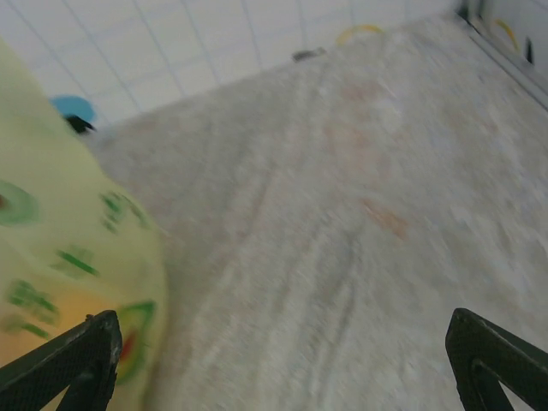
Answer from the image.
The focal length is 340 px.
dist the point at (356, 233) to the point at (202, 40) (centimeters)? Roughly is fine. 36 centimeters.
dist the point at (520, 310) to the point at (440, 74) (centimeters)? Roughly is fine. 28 centimeters.
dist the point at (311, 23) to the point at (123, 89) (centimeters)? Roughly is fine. 30 centimeters.
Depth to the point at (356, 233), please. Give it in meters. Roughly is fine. 0.30 meters.
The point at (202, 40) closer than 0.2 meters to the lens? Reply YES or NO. NO.
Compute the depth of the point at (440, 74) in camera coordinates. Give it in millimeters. 390 millimeters.
